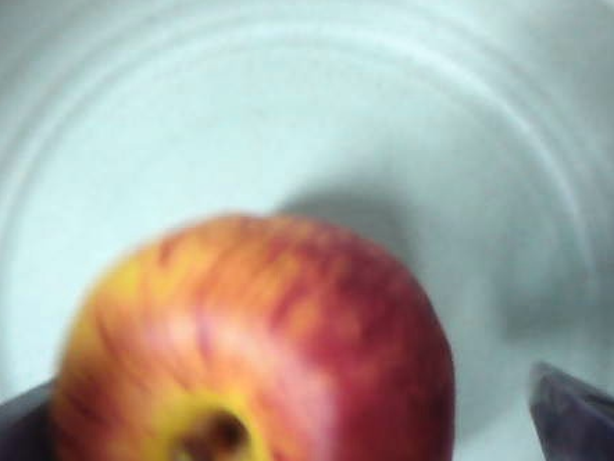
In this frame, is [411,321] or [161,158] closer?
[411,321]

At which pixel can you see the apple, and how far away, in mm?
(259,401), 83 mm

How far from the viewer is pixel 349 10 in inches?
5.70

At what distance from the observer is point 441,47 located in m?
0.142

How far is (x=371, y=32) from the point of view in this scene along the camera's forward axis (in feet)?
0.471

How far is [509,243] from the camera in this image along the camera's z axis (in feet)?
0.469

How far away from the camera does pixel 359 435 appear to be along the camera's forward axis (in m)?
0.081

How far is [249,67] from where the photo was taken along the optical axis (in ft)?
0.496

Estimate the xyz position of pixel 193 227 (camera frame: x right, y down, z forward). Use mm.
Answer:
(-18, -1, 98)

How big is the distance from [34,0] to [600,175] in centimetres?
13.9

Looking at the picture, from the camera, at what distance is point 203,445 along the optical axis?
8.7 centimetres

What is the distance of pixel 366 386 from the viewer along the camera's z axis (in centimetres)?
8.3

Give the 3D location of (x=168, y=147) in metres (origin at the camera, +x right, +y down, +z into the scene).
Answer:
(-0.033, -0.020, 0.153)

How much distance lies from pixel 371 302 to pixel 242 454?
0.028m

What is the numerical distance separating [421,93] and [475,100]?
1.2cm

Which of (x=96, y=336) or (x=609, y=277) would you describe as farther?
(x=609, y=277)

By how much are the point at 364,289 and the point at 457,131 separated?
68 mm

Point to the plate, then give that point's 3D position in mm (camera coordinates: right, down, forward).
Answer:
(281, 67), at (-6, -38, 150)
